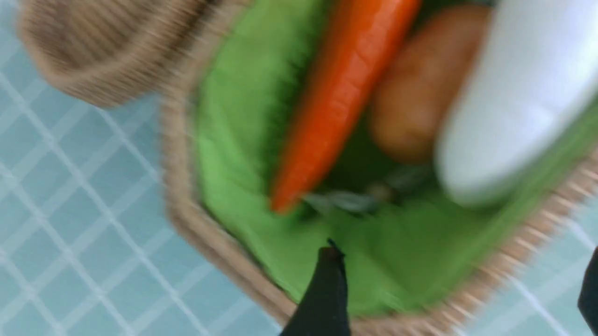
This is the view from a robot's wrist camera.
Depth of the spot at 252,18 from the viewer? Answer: About 19.5 cm from the camera.
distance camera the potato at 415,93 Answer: 20.5 cm, roughly.
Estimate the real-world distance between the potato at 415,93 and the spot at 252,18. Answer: I get 8.5 cm.
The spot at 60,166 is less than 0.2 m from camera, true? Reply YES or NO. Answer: NO.
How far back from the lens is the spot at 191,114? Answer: The spot at 191,114 sits about 18.8 cm away.
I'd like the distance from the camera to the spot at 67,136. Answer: About 33.1 cm.
